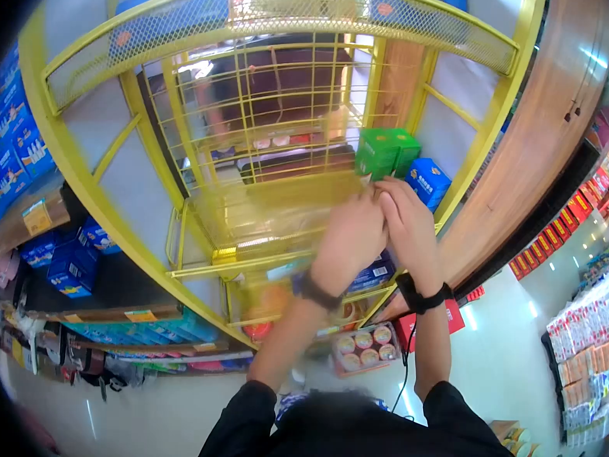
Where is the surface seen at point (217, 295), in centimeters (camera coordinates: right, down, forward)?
(-24.4, 18.4, 60.7)

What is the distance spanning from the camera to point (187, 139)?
48.8 cm

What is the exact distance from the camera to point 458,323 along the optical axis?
103.6cm

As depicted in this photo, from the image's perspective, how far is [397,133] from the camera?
1.292 ft

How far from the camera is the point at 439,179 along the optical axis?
12.88 inches

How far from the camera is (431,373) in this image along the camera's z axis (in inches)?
12.21

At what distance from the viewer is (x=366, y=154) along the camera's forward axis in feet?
1.33

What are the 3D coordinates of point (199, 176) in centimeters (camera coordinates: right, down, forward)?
(-28.3, -13.5, 58.4)

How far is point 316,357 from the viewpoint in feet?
3.99

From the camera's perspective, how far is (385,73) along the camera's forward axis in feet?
1.48

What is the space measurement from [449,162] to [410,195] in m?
0.10

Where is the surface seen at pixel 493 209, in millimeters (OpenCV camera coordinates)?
(434, -43, 421)

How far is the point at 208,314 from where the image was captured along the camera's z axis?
47.8cm
